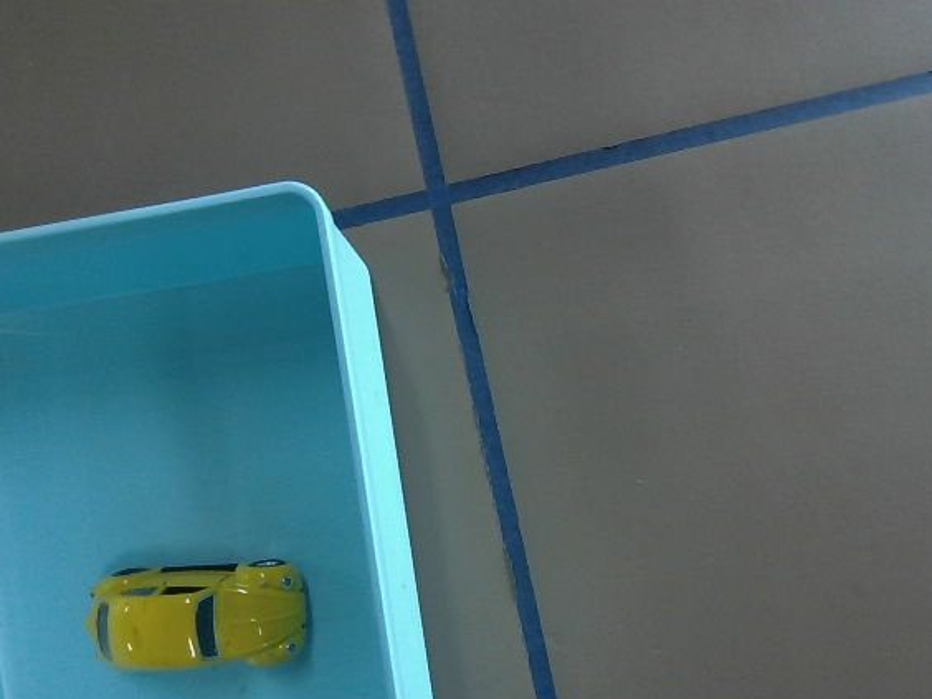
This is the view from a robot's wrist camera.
how wide the car is in inches?
Answer: Around 1.9 inches across.
Quick question, how long is the car in inches?
Answer: close to 4.0 inches
depth from camera for the car
Report lengths in inches.
Answer: It's roughly 13.7 inches from the lens.
